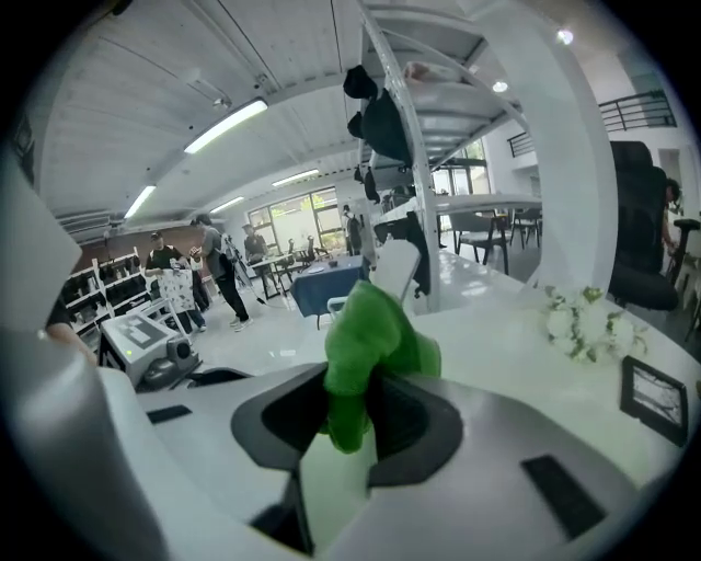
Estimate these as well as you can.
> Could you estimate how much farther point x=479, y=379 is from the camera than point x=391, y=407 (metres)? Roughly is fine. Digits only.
0.10
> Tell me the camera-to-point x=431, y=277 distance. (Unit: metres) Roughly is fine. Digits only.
0.46
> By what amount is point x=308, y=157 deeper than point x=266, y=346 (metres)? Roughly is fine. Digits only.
1.27
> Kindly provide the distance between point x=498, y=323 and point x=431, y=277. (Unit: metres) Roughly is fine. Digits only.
0.23
